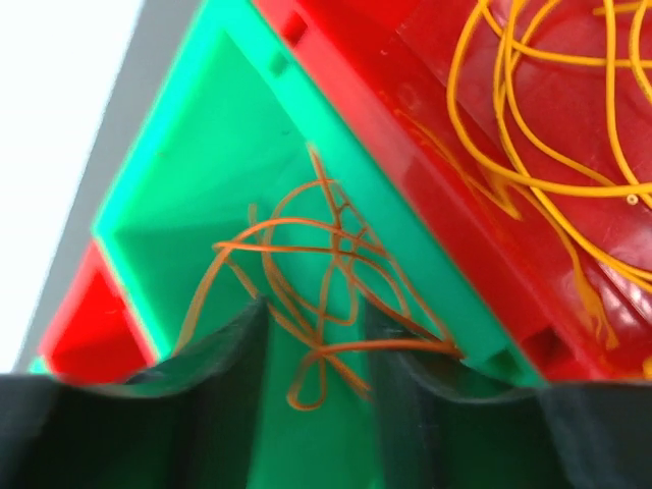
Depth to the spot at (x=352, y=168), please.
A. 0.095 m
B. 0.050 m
A
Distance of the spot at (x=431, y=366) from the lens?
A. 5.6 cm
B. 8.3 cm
B
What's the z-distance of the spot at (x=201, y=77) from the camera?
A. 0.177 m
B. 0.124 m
B
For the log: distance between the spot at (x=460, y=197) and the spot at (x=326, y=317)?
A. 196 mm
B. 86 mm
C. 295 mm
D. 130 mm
D
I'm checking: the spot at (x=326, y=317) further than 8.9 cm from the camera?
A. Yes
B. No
A
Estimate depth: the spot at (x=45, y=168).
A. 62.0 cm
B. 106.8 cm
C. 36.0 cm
C
